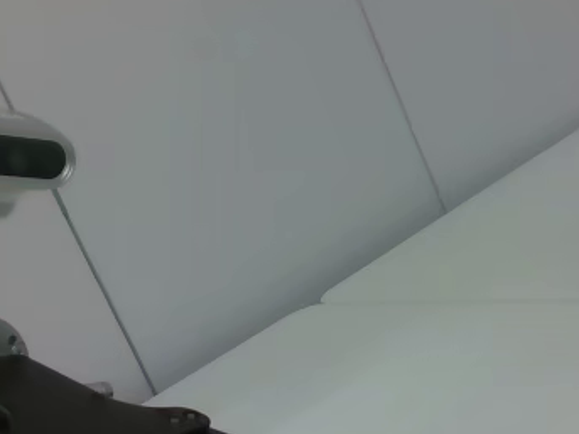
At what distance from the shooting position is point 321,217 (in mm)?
1063

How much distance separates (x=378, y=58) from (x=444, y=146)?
125mm

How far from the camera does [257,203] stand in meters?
1.03

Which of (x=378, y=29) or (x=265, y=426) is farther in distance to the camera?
(x=378, y=29)

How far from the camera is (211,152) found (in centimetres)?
100.9

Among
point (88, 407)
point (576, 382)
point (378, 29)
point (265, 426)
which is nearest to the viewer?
point (88, 407)

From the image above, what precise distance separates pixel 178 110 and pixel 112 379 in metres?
0.27

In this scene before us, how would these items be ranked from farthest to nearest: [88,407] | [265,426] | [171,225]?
[171,225] → [265,426] → [88,407]

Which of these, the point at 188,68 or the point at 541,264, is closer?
the point at 541,264

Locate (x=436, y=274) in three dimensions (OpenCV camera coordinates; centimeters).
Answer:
(13.0, 5.1, 90.5)

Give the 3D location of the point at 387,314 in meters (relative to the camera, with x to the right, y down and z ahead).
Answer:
(0.082, 0.082, 0.854)

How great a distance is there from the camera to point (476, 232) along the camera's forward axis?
0.98 metres

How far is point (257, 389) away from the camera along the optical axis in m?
0.82

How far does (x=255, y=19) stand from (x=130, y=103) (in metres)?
0.16

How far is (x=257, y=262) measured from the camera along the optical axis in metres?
1.02

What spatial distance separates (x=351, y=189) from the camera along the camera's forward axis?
1083mm

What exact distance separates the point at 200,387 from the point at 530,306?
312 millimetres

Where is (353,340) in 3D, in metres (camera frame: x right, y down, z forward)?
(0.052, 0.100, 0.828)

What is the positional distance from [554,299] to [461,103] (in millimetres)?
475

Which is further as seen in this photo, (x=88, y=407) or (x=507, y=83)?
(x=507, y=83)

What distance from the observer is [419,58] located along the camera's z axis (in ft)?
3.72

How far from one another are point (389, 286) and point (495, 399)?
336mm

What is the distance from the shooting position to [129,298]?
0.96 m
